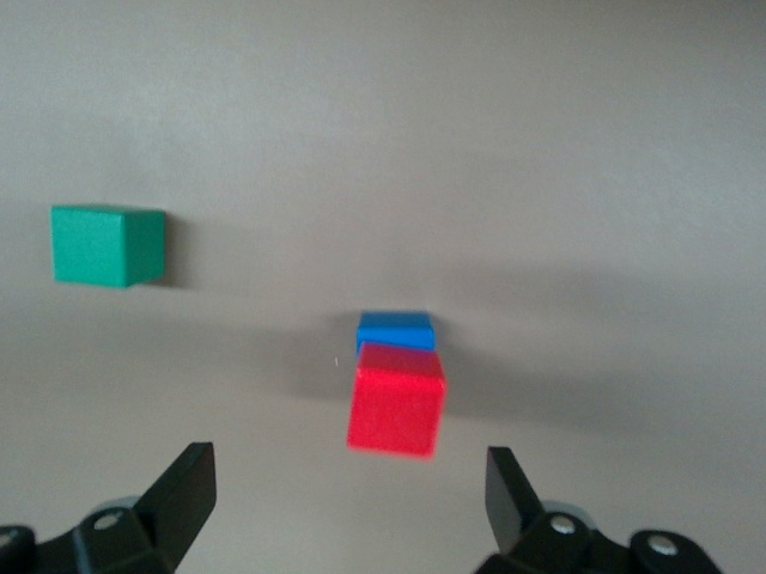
> For my lab report, what is the width of the red block seen at column 395, row 401?
Options: 50 millimetres | 73 millimetres | 35 millimetres
50 millimetres
> Give me the range from the camera to the blue block seen at column 395, row 329.
Options: 572 millimetres | 301 millimetres
301 millimetres
> how far is it the blue block seen at column 395, row 329 to the red block seen at column 395, row 401
Options: 218 millimetres | 109 millimetres | 55 millimetres
55 millimetres
> Give the depth of the red block seen at column 395, row 401 relative to the camera.
Options: 260 millimetres | 656 millimetres | 413 millimetres | 164 millimetres
260 millimetres
